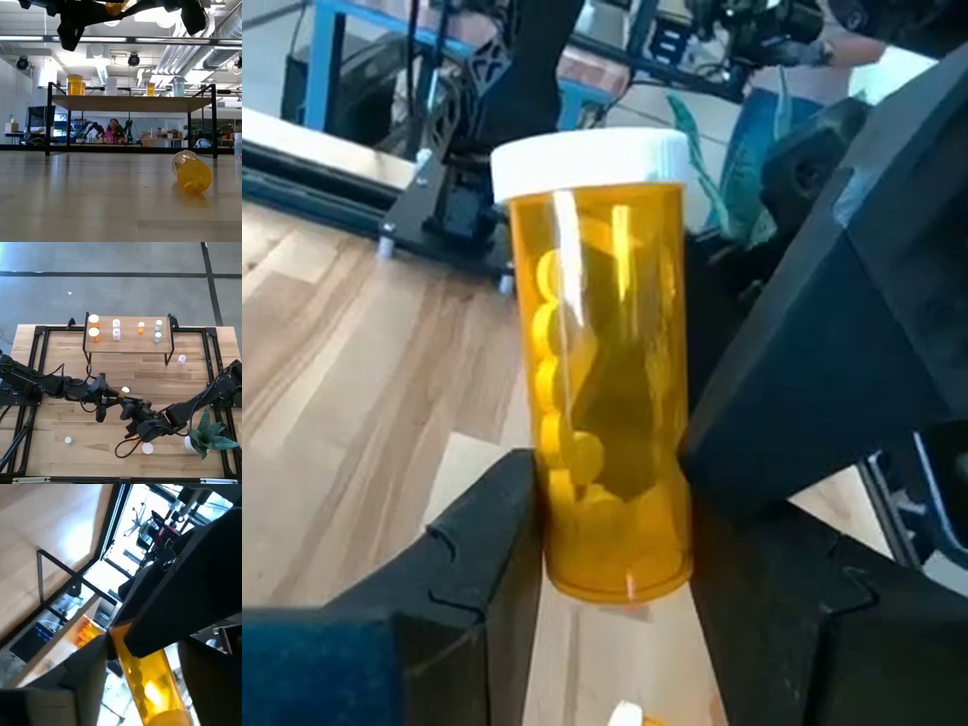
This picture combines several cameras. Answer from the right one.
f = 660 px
The physical length of the orange vial at (x=600, y=364) comes to roughly 64 millimetres.
The z-distance from the camera to the orange vial at (x=600, y=364) is 89 millimetres.
The span of the orange vial at (x=600, y=364) from edge to edge is 22 millimetres.
